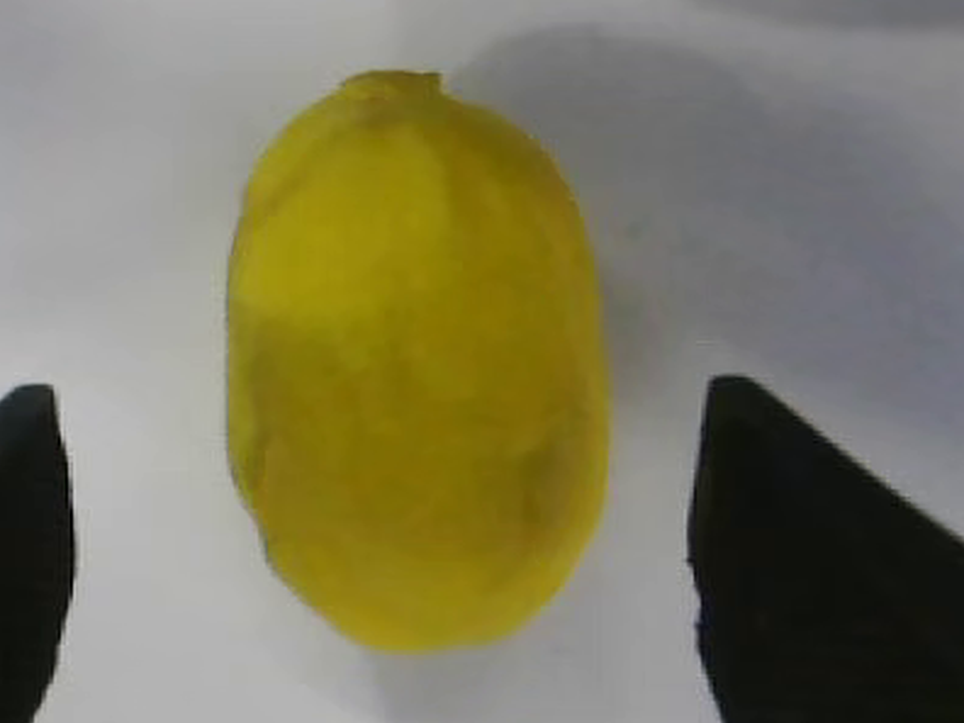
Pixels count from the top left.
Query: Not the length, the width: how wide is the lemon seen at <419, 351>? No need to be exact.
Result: approximately 0.04 meters
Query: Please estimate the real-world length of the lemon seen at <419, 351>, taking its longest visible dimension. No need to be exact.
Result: approximately 0.07 meters
